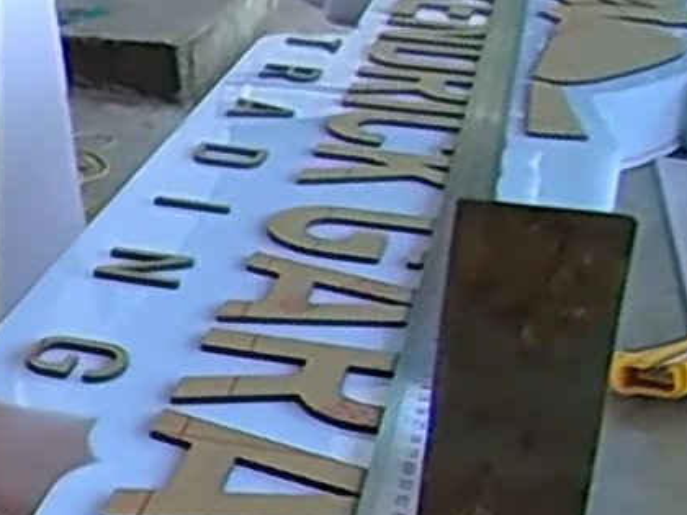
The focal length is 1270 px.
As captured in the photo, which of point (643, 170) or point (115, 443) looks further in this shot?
point (643, 170)

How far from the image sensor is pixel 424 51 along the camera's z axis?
1.006 m

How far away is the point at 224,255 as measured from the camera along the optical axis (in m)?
0.620

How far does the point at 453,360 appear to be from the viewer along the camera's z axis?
19.5 cm

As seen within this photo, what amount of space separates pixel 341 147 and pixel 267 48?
0.742 ft

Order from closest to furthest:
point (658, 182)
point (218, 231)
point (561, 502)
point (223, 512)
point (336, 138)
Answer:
point (561, 502), point (223, 512), point (218, 231), point (336, 138), point (658, 182)

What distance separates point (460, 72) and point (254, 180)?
304 mm

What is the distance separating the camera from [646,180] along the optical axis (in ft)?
3.161

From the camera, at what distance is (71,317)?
54.2 centimetres

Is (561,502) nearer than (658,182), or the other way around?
(561,502)

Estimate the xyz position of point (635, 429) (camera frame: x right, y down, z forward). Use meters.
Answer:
(0.141, 0.083, 0.621)

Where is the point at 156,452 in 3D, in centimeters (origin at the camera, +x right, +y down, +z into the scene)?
(-6.8, 7.1, 45.8)

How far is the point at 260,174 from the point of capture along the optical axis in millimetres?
731

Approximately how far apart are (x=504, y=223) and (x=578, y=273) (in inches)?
0.53

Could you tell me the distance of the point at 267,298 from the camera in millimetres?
572

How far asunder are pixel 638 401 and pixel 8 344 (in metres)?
0.311

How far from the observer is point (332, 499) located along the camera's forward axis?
1.427ft

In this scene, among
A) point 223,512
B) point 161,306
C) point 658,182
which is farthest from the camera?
point 658,182

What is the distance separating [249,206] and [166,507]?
0.280 metres

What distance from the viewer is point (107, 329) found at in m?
0.536

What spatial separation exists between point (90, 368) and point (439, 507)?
1.079 ft

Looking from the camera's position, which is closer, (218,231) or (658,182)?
(218,231)

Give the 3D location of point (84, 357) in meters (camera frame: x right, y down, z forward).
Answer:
(-0.106, 0.041, 0.512)
